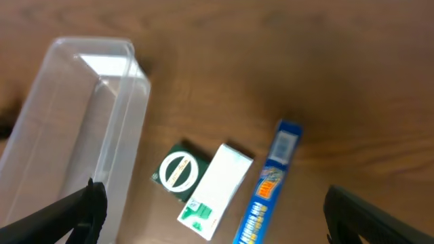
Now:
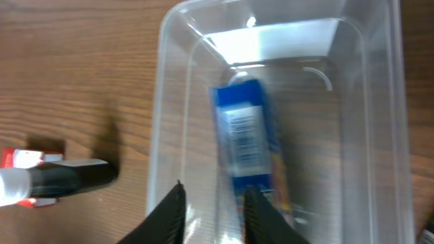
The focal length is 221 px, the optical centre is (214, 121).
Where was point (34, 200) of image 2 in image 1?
out of view
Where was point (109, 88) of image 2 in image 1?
[25, 79]
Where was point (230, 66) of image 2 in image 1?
[102, 77]
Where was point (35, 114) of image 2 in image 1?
out of view
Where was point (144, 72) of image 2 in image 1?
hidden
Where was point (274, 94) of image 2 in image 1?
hidden
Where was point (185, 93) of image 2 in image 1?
[59, 79]
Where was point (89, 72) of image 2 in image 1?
[12, 67]
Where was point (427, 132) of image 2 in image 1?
[181, 119]
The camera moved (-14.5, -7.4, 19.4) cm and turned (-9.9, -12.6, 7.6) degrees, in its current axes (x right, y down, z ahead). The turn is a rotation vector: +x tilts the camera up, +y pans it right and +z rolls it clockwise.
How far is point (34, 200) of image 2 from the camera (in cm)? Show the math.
Match in image 1: out of view, so can't triangulate
Depth by eye ≈ 27.2 cm
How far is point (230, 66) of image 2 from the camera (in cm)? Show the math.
Match in image 1: (102, 77)
Lens distortion: small
With the camera's turn undone = (102, 77) rotated by (9.9, 12.6, -7.6) degrees = (147, 53)
Shift in x = 147 − 230 = -83 px
Pixels from centre = 147 − 214 = -67 px
Depth = (focal length × move right − pixels from centre × move ahead) ÷ shift = (221 × (-14.5) − (-67) × 19.4) ÷ (-83) = (-3204.5 − (-1299.8)) ÷ (-83) = -1904.7 ÷ (-83) = 22.9 cm
